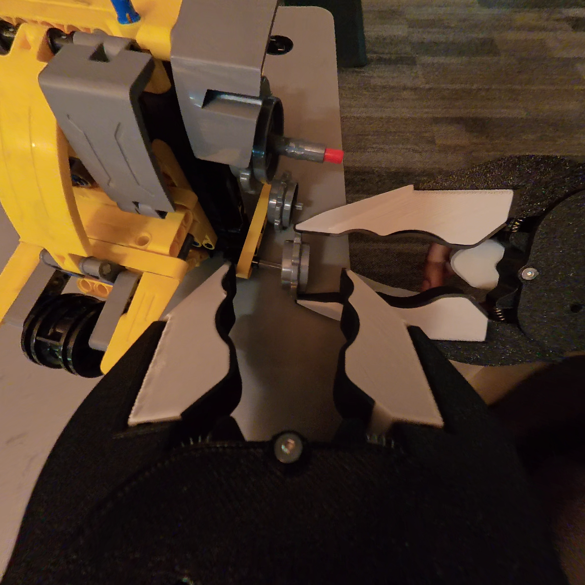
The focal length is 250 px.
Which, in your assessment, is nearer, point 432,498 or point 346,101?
point 432,498

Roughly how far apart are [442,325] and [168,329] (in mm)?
131

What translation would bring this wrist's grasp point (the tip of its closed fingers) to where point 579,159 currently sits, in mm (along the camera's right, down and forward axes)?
(1363, -618, 1014)

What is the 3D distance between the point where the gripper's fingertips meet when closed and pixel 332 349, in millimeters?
57

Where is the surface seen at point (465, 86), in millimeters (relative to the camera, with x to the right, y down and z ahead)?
(955, -1138, 1355)

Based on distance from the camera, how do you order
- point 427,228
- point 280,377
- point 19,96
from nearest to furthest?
point 19,96
point 427,228
point 280,377

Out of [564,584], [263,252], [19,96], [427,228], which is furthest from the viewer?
[263,252]

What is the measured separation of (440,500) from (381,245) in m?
1.055

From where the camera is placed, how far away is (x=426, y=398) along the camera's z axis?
0.217ft

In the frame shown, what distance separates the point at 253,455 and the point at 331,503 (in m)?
0.017

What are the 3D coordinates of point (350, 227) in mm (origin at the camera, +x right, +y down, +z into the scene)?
(31, -35, 131)

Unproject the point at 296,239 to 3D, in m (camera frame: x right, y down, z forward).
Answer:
(0.002, -0.031, 0.142)

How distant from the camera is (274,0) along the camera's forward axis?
71mm

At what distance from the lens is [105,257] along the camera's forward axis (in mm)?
92

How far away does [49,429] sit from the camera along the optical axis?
0.141 m

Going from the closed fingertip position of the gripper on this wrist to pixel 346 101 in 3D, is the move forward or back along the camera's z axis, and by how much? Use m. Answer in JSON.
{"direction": "forward", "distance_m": 1.154}

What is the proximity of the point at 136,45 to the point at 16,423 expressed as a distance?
200 millimetres

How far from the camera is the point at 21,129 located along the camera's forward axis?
65 mm

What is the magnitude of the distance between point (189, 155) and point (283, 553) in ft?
0.380

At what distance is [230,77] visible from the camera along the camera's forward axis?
65 millimetres

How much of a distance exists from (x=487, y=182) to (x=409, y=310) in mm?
68

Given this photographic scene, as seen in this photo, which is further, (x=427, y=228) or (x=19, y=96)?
(x=427, y=228)

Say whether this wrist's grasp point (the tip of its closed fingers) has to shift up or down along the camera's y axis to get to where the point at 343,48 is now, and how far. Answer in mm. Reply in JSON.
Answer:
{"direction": "up", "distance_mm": 1419}

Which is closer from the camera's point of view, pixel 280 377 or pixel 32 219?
pixel 32 219

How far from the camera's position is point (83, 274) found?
0.298 feet

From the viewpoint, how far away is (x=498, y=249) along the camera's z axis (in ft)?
0.424

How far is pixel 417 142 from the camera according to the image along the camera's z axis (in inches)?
47.62
